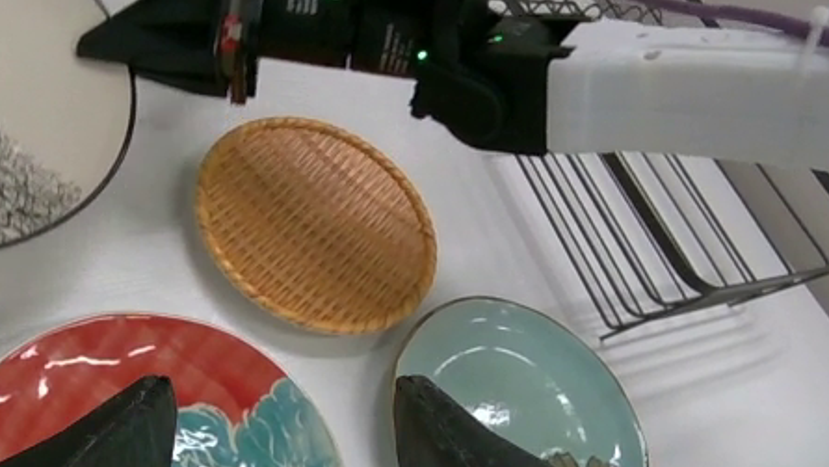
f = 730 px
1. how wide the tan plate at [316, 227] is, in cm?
Around 17.5 cm
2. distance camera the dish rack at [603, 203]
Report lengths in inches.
Around 26.0 in
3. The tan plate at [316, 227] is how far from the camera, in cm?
Around 51.0 cm
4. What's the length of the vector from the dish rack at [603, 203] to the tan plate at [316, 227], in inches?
Around 12.0 in
